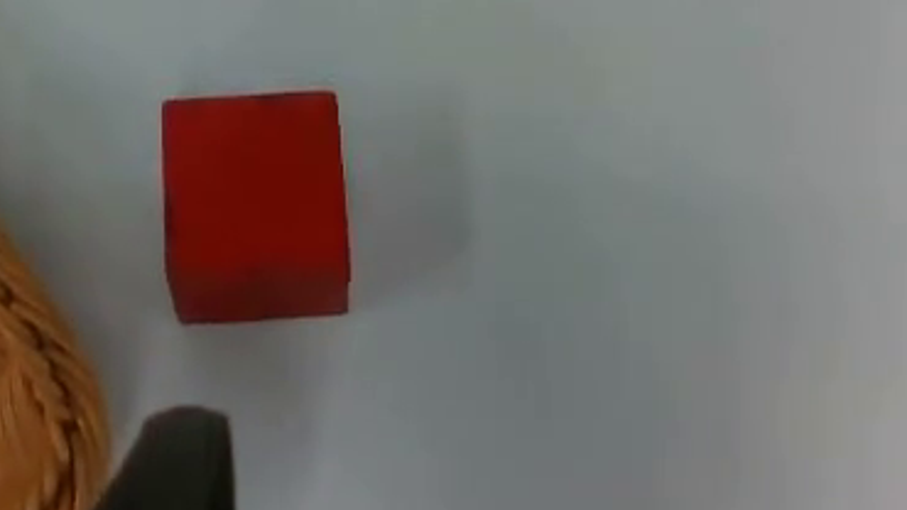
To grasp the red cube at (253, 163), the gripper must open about 5 centimeters.
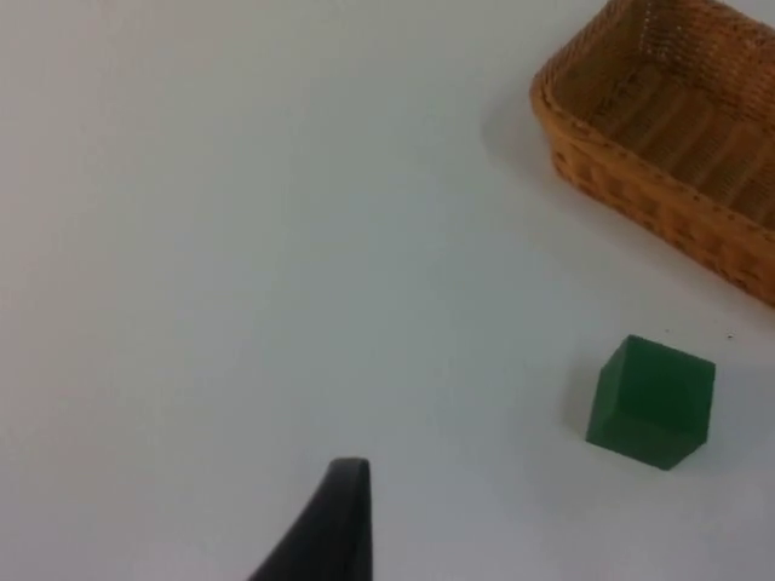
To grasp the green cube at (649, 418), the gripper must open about 6 centimeters.
